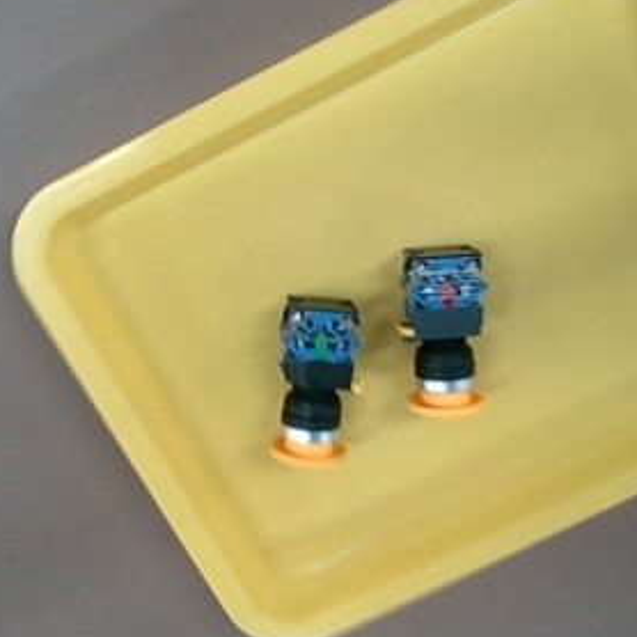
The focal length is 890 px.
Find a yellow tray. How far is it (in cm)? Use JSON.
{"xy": [555, 108], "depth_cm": 41.2}
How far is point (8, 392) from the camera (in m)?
0.439
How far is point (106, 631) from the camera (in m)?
0.484
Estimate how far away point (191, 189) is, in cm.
41.3
